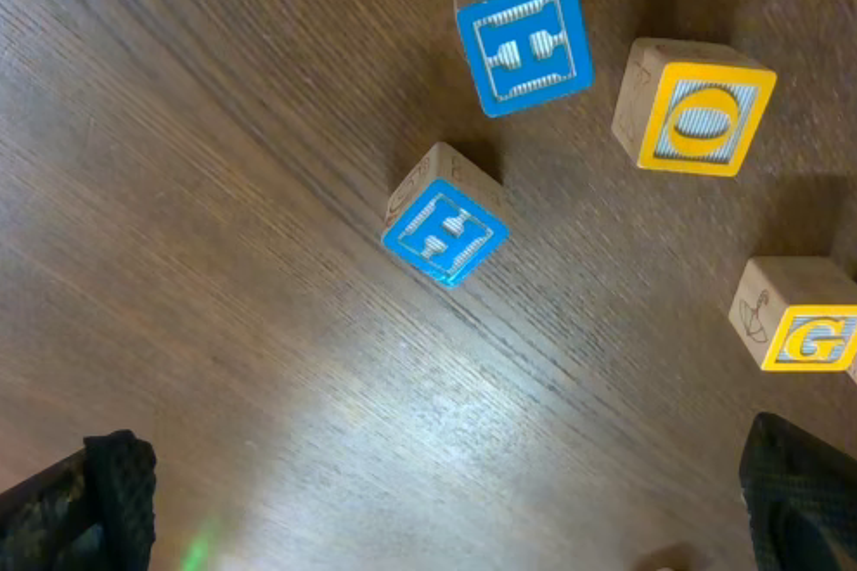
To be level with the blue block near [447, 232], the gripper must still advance 9 cm.
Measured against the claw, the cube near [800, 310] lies right.
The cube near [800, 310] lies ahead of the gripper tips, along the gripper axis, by 9 cm.
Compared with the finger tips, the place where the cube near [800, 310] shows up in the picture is higher.
